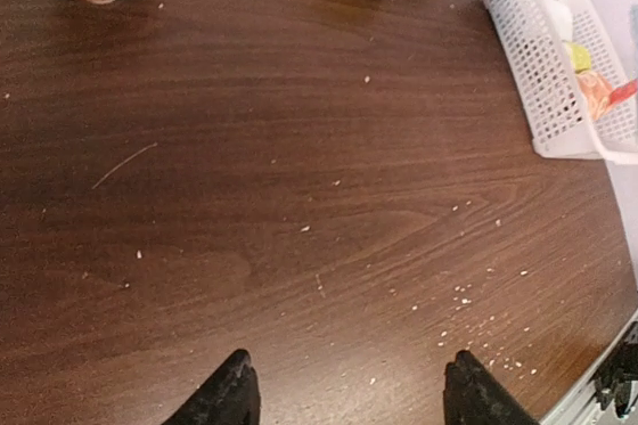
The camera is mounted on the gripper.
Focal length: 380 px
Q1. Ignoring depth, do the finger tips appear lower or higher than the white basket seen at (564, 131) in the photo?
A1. lower

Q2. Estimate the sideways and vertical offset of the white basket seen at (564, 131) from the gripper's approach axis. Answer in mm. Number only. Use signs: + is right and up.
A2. [260, -40]

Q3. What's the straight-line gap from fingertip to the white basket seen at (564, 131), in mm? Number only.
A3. 430

